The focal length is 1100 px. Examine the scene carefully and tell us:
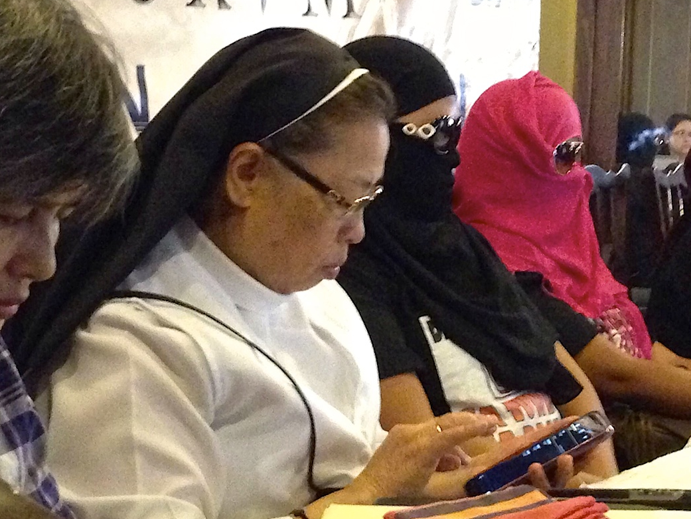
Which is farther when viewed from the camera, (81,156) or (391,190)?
(391,190)

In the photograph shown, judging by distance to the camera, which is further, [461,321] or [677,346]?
[677,346]

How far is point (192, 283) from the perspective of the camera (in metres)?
1.32

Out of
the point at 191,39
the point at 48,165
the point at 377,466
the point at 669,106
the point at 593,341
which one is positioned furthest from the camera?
the point at 669,106

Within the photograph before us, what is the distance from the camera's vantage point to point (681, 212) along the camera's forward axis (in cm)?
372

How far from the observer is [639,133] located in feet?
13.4

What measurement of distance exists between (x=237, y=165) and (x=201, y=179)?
6cm

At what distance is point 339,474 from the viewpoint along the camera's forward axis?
1.42 metres

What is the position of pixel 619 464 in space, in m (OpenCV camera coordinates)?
(0.58, 0.43, 2.34)

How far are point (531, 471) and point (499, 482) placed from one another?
0.05m

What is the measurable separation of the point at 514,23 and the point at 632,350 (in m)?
1.08

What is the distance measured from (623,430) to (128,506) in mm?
1441

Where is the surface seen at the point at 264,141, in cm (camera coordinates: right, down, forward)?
(-10, -15, 136)

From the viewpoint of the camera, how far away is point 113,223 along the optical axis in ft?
4.30

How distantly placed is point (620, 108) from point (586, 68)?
0.20 meters

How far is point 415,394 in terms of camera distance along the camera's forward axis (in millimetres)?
1812

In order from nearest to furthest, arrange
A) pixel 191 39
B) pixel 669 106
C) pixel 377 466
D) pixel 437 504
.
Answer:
pixel 437 504, pixel 377 466, pixel 191 39, pixel 669 106

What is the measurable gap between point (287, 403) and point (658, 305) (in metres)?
1.70

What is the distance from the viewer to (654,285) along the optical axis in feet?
9.25

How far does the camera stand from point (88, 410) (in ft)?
3.96

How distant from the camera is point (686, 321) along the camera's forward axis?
8.92 feet

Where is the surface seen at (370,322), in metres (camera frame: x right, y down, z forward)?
(0.04, 0.11, 1.85)
